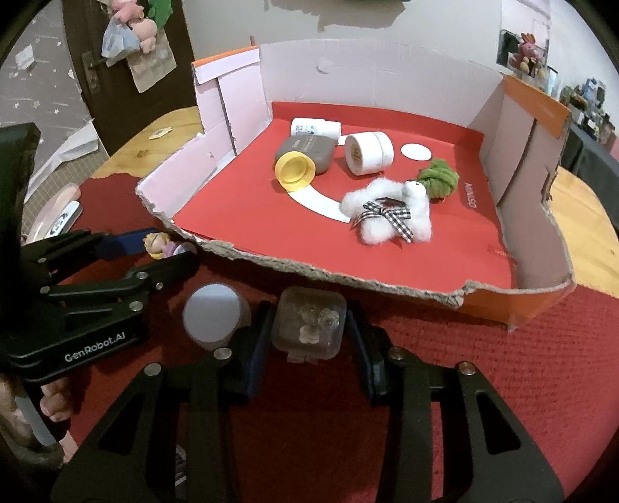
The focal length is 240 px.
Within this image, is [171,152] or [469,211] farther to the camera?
[171,152]

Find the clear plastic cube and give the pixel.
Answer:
(310, 325)

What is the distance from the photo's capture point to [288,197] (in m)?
0.18

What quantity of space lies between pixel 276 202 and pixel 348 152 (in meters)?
0.08

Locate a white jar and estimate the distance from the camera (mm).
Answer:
[367,153], 169 mm

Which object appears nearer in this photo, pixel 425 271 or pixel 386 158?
pixel 425 271

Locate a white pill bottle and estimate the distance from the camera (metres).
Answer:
(313, 127), 0.212 metres

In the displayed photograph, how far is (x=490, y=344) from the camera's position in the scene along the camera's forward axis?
101 mm

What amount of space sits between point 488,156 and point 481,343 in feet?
0.67

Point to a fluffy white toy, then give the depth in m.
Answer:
(391, 216), 0.139 m

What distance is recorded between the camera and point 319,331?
102 millimetres

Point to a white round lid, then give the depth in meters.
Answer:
(212, 313), 0.121 meters

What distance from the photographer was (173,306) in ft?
0.45

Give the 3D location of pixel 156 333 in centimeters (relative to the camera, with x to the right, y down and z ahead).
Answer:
(-9.8, 5.6, 12.5)

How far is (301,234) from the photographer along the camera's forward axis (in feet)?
0.51

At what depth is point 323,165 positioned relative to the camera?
0.19 meters

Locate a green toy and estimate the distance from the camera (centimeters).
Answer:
(438, 178), 15.2 centimeters

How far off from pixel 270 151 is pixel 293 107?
0.08 m

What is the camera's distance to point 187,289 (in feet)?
0.47

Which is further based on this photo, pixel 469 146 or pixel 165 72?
pixel 165 72

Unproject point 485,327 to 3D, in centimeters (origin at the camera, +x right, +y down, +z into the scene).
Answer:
(10.6, 4.8, 10.8)

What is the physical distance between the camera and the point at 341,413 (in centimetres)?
9.4

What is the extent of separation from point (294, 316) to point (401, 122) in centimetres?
23.4
